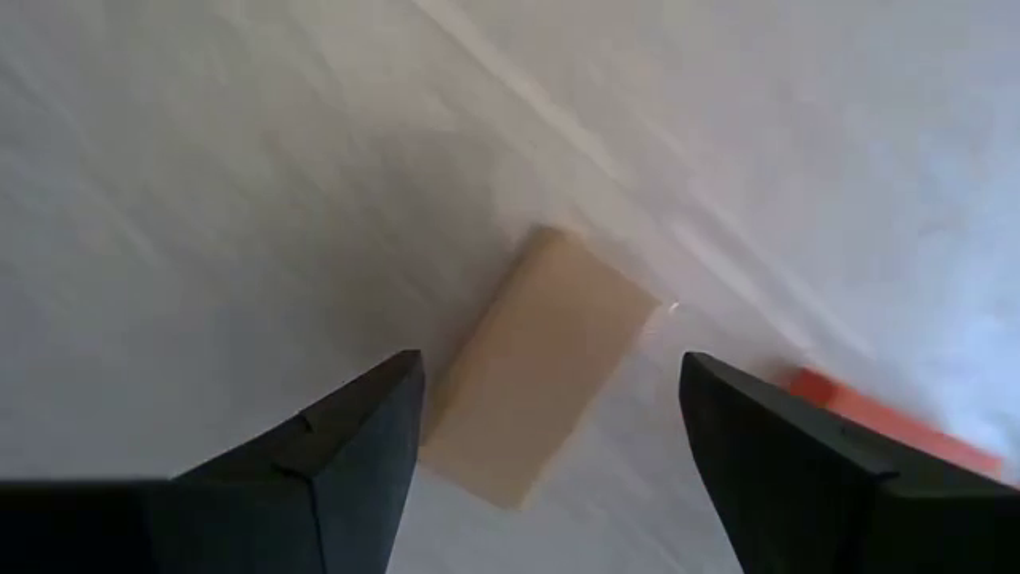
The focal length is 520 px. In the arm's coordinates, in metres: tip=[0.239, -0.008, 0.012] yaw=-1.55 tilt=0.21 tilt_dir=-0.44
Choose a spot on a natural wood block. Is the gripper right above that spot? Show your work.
Natural wood block: at (553, 335)
Where the gripper would land: (549, 358)
Error right in the image ≈ 0.001 m
Error up in the image ≈ 0.005 m
Image right, in the arm's axes = (cos(yaw), sin(yaw)) = (cos(-1.55), sin(-1.55)) = (0.021, -1.000)
Image up, in the arm's axes = (-sin(yaw), cos(yaw)) = (1.000, 0.021)
Move = error right · image right + error up · image up = 0.001 · (0.021, -1.000) + 0.005 · (1.000, 0.021) = (0.005, -0.001) m
Goal = tip + move = (0.239, -0.008) + (0.005, -0.001) = (0.244, -0.009) m
Distance to move = √(0.005² + (-0.001)²) = 0.005 m
Lined up (within 0.02 m)? 0.005 < 0.02, so yes
